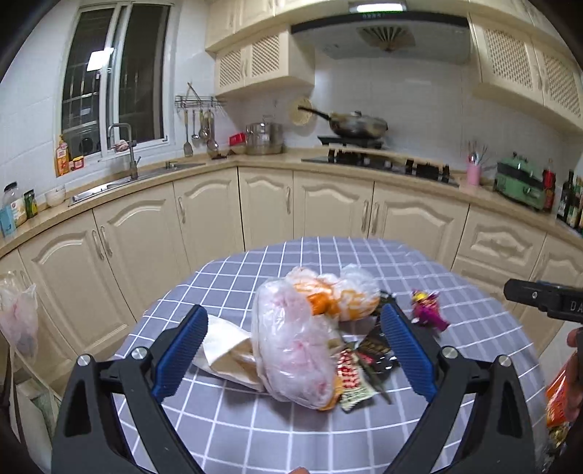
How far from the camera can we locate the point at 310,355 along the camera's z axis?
158 mm

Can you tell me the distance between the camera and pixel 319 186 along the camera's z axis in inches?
40.13

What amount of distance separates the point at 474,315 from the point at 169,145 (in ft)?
6.161

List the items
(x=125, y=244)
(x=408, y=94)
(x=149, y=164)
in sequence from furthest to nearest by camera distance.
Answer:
(x=149, y=164) > (x=408, y=94) > (x=125, y=244)

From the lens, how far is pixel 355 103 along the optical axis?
123.7 centimetres

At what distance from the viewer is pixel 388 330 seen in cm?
9.9

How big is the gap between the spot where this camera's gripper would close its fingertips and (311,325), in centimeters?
6.3

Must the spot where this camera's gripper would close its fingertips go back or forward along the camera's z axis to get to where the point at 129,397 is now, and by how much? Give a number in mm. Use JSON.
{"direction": "back", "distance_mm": 89}

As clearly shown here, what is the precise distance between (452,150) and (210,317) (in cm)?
144.4

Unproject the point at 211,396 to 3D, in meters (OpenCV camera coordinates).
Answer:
(-0.079, 0.148, 0.171)

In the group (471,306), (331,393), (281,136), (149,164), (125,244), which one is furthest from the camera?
(281,136)

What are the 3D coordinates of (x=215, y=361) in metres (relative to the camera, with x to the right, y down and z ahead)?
(-0.061, 0.092, 0.151)

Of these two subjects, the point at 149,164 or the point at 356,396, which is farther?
the point at 149,164

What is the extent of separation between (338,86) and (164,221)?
4.525 feet

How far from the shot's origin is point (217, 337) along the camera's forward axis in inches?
6.64

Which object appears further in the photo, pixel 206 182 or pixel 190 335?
pixel 206 182

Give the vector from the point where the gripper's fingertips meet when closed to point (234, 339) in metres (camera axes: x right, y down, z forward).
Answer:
(-0.047, 0.042, 0.035)

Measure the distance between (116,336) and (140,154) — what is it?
119.7cm

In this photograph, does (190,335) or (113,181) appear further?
(113,181)

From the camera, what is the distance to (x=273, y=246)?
17.65 inches

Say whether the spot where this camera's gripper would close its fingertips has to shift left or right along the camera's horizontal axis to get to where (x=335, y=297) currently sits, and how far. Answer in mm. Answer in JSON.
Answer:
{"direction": "right", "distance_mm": 48}

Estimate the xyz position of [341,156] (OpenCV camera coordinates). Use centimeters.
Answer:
(25.3, -45.9, 109.0)

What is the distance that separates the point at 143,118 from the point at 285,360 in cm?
181.9

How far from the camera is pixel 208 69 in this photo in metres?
1.353

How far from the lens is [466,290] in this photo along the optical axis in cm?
29.2

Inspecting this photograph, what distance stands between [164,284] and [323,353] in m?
1.156

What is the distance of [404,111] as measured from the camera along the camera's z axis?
107.9 centimetres
